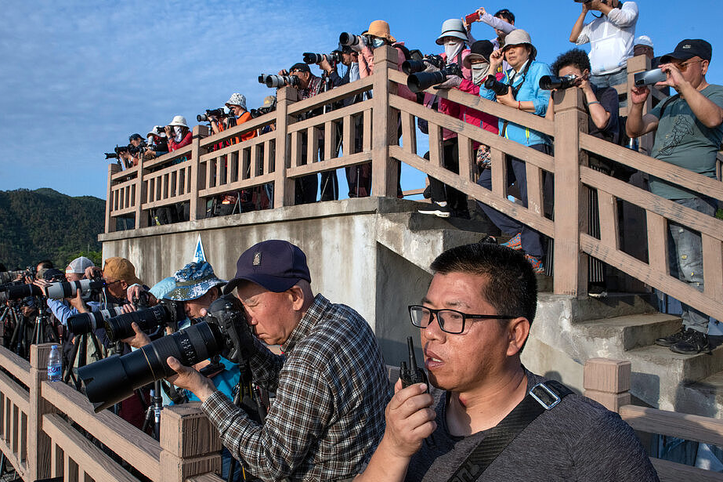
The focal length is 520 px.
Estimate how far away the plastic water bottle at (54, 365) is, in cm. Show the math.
Endpoints: (54, 345), (54, 381)
Real size: about 23.2 cm
Size in pixels = 381 - 345 = 36 px
Distance = focal length * real size / size in pixels = 520 * 23.2 / 36 = 335.1 cm
